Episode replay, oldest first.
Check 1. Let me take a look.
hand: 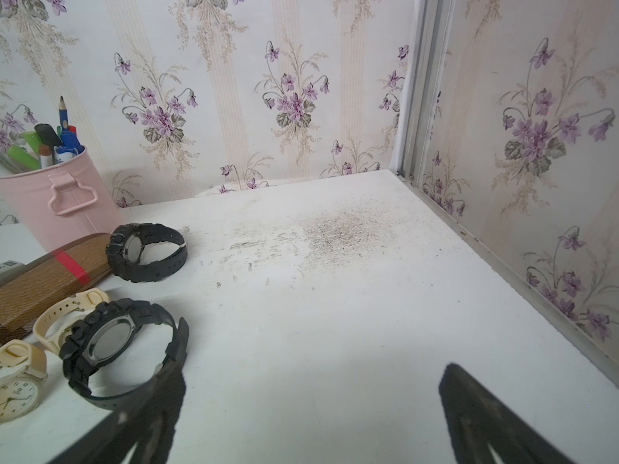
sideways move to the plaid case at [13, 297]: Left by 279 mm
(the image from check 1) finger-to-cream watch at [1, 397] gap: 242 mm
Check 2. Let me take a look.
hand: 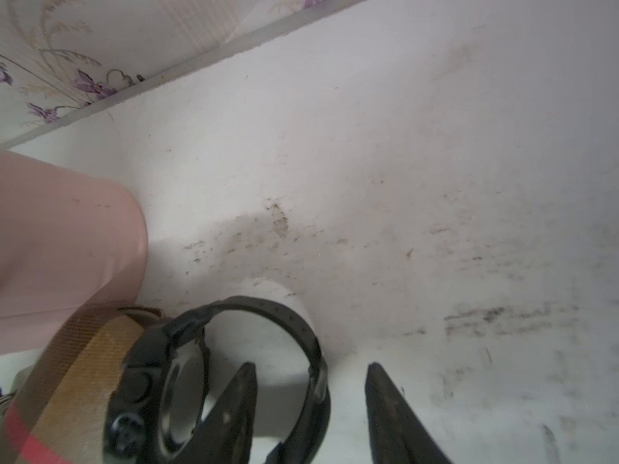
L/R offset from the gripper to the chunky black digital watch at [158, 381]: Left by 51 mm
